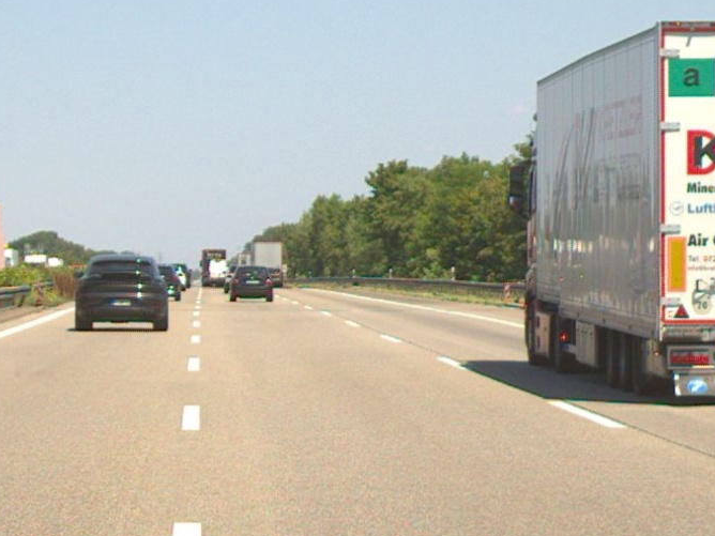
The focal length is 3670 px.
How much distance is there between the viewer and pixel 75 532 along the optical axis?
19.7 meters

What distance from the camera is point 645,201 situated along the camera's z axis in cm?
4213

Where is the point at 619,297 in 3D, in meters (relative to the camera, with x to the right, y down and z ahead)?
(3.22, 0.37, 45.14)

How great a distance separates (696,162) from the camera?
122ft

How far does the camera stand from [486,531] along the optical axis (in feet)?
65.5

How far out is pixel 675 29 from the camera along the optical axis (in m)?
39.4

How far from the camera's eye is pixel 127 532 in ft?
64.7

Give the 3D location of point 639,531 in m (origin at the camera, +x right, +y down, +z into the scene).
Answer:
(1.53, 1.42, 19.90)

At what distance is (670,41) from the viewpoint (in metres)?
39.8

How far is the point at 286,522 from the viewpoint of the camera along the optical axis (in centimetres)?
2056

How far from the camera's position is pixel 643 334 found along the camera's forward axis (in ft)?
142

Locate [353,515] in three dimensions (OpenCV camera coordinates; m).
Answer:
(-0.02, 1.41, 20.98)
